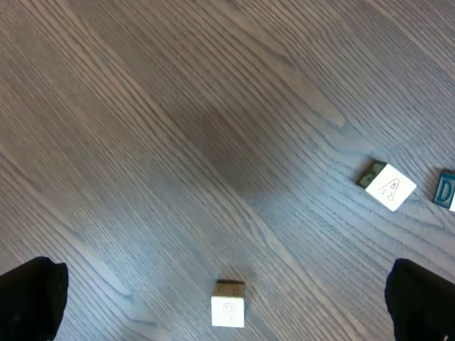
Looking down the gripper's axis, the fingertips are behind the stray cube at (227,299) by one hundred forty-three millimetres.
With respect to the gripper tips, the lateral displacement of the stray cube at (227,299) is thirteen millimetres to the right.
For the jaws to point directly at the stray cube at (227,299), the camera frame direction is down.
